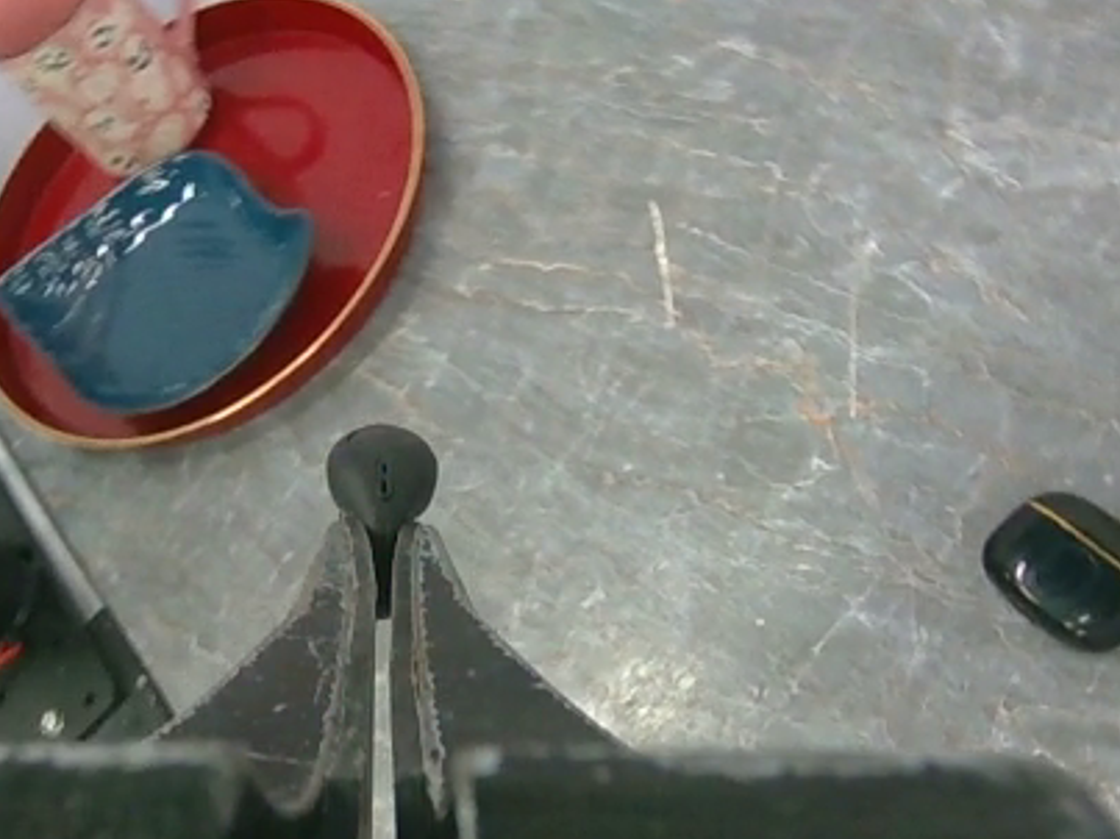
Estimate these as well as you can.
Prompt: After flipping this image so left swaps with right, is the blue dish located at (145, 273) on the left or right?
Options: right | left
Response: right

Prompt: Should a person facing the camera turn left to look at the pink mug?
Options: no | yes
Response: no

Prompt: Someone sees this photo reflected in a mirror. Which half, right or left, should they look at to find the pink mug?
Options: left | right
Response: right

